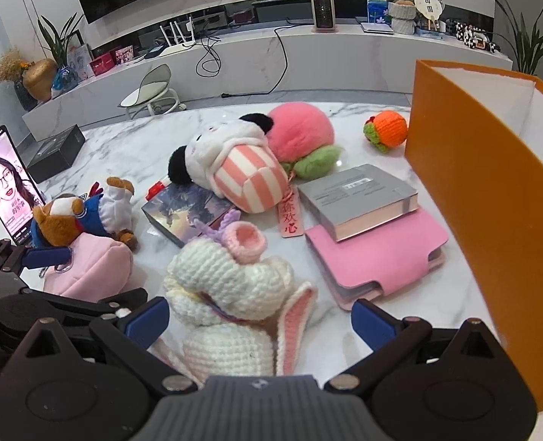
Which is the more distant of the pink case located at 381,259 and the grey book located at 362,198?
the grey book
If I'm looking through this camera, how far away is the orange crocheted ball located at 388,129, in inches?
10.4 inches
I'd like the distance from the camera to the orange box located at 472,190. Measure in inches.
6.9 inches
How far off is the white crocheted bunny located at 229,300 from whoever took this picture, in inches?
5.4 inches
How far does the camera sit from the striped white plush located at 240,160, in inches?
8.4 inches
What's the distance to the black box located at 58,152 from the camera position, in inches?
15.4 inches
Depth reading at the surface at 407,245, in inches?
7.1 inches
